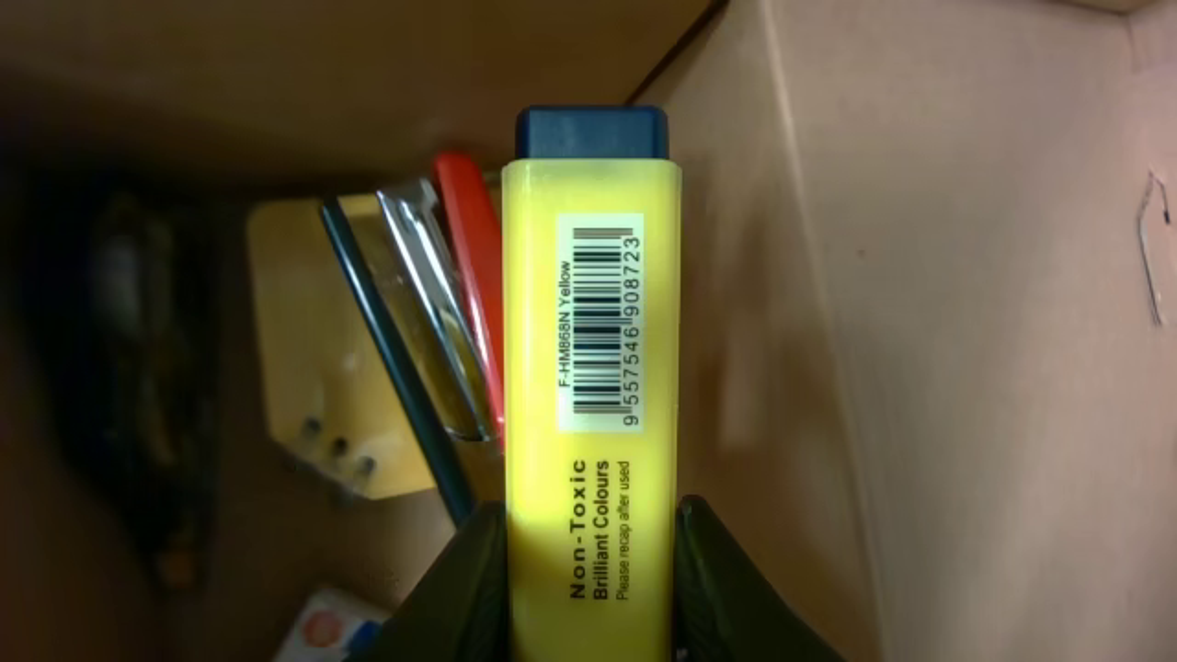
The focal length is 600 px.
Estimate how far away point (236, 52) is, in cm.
9.5
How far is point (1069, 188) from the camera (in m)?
0.13
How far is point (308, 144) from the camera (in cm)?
13.0
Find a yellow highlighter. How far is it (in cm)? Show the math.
Position in the image: (591, 182)
Edges: (506, 384), (675, 384)
Size in pixels = 675 - 506 = 169 px
Physical size: about 2.2 cm
Distance = focal length * physical size / size in pixels = 600 * 2.2 / 169 = 7.8 cm
